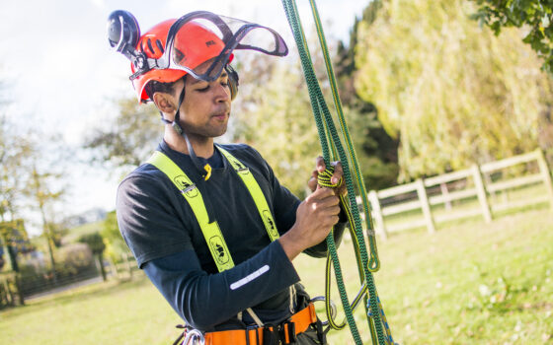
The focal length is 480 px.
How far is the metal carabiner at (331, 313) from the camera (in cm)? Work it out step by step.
Edges: (314, 296), (328, 324)
Actual span ~ 14.2 cm
Apparent span = sqrt((328 - 314)**2 + (324 - 296)**2) = 31 px
Distance from the camera = focal length * actual span / apparent span = 480 * 14.2 / 31 = 219.9 cm
